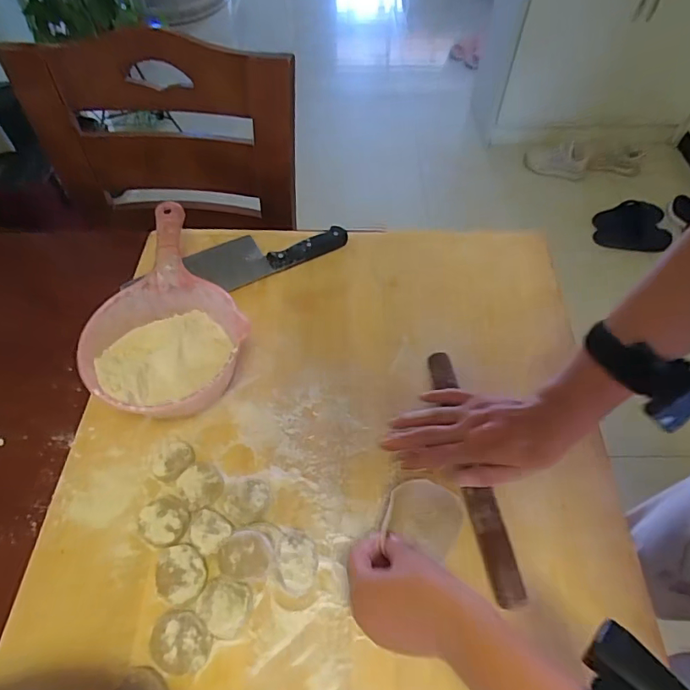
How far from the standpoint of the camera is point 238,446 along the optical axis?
1.596 feet

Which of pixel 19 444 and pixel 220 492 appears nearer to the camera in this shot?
pixel 220 492

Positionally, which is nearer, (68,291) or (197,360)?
(197,360)

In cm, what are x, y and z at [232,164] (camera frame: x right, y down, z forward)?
(-19.3, -30.8, 80.3)

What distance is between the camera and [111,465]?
47.1 cm

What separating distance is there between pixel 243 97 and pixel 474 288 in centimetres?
45.3

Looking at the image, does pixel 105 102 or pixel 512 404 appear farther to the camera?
pixel 105 102

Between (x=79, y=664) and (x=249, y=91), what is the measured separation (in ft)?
2.35

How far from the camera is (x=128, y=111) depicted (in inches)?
29.44

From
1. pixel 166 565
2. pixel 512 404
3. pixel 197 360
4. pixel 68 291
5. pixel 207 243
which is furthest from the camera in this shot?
pixel 68 291

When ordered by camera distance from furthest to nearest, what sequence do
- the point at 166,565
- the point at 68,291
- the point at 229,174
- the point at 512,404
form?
the point at 229,174, the point at 68,291, the point at 512,404, the point at 166,565

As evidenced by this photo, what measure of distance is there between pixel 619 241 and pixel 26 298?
6.340ft

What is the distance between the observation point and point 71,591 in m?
0.41

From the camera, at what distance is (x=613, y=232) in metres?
1.84

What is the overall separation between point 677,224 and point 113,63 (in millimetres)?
1977

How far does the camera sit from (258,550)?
16.14 inches

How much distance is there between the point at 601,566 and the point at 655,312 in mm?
232

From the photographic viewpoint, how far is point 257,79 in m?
0.69

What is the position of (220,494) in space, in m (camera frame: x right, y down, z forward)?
(-0.120, 0.143, 0.451)

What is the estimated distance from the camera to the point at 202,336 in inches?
20.64

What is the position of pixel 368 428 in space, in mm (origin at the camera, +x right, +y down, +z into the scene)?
(24, 87, 493)

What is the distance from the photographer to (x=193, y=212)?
2.894 ft

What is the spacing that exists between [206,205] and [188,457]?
562 mm
